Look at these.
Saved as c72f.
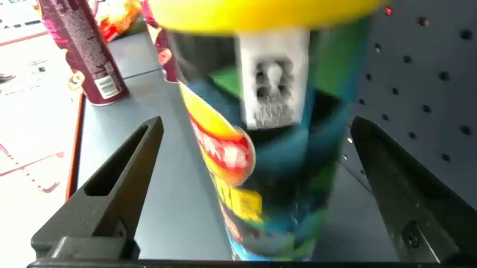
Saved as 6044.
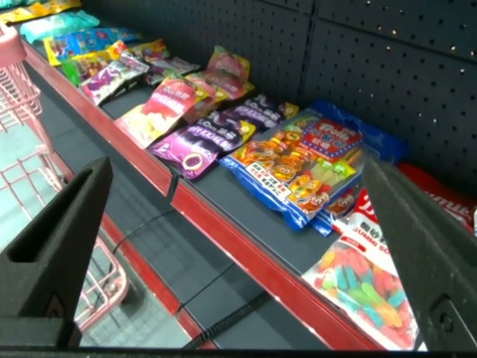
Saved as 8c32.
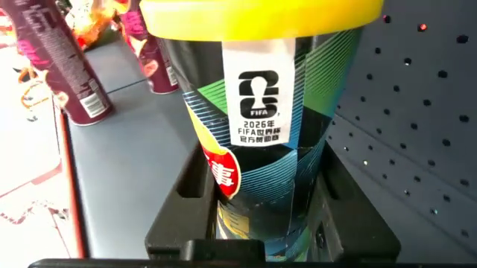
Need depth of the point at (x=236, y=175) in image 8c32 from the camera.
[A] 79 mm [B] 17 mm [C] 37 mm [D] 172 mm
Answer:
[A]
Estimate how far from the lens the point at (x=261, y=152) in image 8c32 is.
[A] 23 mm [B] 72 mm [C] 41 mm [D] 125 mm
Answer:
[B]
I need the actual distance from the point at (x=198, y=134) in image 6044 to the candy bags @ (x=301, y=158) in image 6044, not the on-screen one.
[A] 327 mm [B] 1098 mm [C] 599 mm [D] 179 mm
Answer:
[D]
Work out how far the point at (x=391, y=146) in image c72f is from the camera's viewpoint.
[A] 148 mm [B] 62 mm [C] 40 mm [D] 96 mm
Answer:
[D]
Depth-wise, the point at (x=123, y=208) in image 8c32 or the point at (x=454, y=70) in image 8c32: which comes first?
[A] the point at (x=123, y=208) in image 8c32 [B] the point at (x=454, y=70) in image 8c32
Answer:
[B]
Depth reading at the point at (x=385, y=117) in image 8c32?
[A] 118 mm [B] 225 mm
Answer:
[B]
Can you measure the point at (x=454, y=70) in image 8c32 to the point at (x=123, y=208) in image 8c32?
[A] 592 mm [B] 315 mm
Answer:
[B]
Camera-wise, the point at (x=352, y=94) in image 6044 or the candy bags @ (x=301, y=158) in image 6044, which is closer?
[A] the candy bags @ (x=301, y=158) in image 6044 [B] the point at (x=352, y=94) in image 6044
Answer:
[A]
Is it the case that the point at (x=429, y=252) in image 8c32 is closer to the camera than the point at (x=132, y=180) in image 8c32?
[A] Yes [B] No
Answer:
[A]
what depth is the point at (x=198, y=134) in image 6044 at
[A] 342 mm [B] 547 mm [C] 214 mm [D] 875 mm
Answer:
[B]
